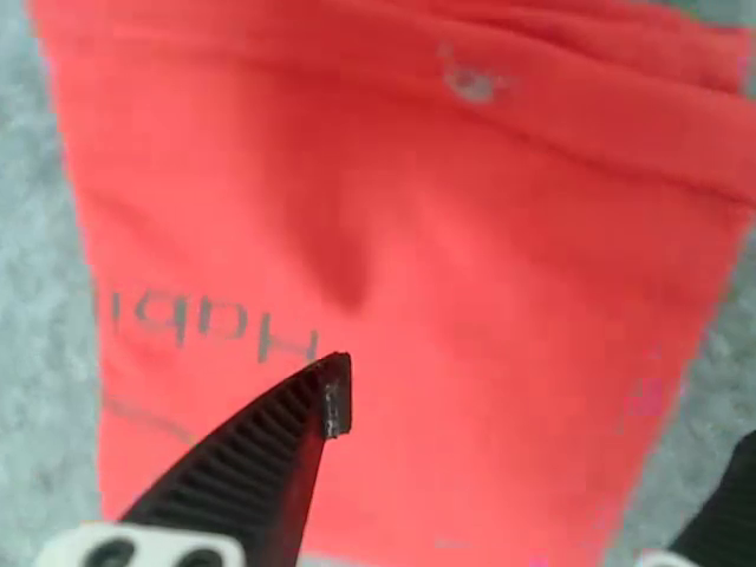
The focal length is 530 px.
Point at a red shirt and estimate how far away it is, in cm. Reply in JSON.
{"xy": [473, 213], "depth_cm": 14.5}
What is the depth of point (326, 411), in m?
0.12
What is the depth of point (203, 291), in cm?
14.9
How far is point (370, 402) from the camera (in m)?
0.16
